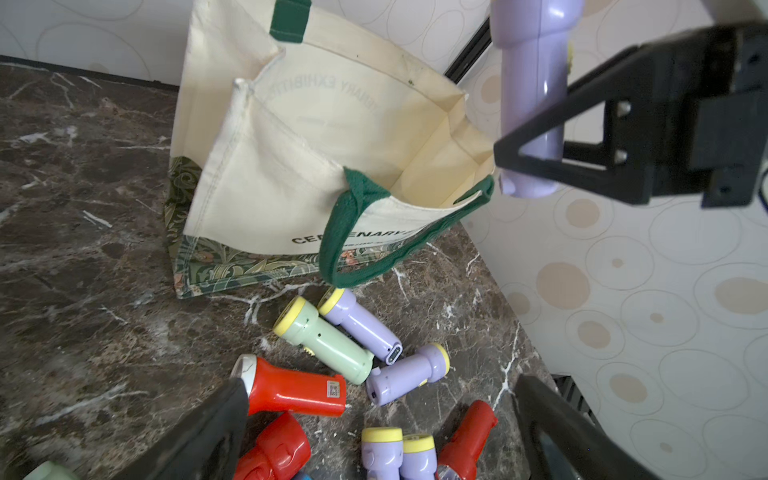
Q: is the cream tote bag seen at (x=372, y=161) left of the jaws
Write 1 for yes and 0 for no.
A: 1
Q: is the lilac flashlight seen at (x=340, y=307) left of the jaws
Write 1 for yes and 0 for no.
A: 1
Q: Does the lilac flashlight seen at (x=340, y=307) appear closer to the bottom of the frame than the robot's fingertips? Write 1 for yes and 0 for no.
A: 0
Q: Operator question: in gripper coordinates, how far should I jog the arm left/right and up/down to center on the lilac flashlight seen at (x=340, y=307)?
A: left: 4.9 centimeters, then down: 13.0 centimeters
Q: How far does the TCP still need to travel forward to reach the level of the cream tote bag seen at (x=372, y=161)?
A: 38.1 centimeters
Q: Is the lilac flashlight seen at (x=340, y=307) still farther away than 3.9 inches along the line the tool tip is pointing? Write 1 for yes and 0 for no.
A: 1
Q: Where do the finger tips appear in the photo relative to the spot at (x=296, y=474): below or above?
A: above
